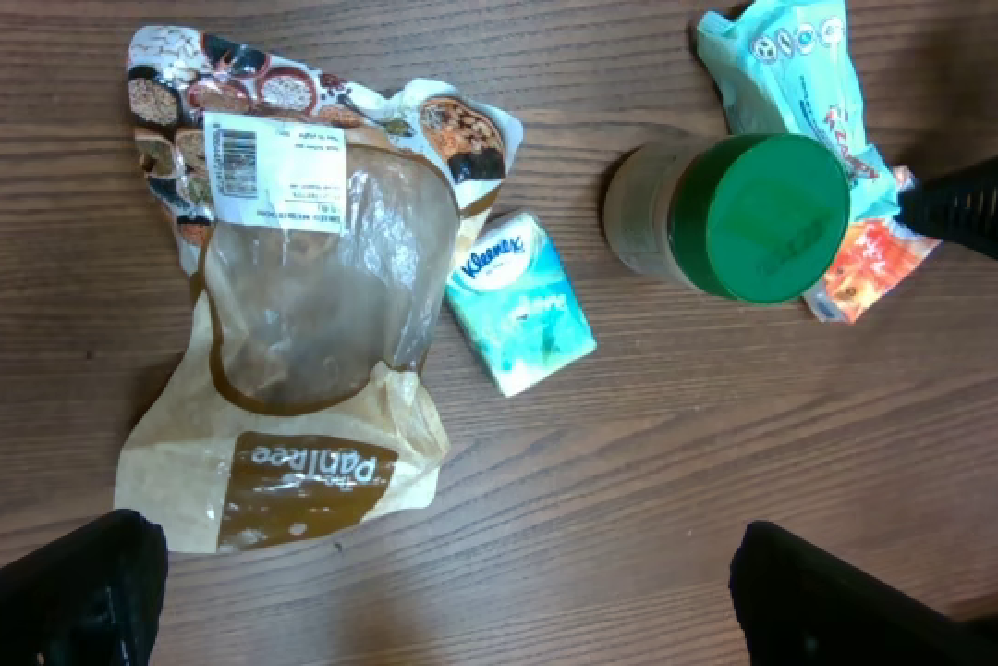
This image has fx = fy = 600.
Could you tell me the width of the teal tissue pack at [509, 289]?
a. 5.3 cm
b. 7.5 cm
-> a
Teleop here, how wide is the green-lidded jar so I can set the jaws?
a. 6.2 cm
b. 12.3 cm
-> a
Which is the far one, the green-lidded jar or the teal snack packet at [777, 58]?
a. the green-lidded jar
b. the teal snack packet
-> b
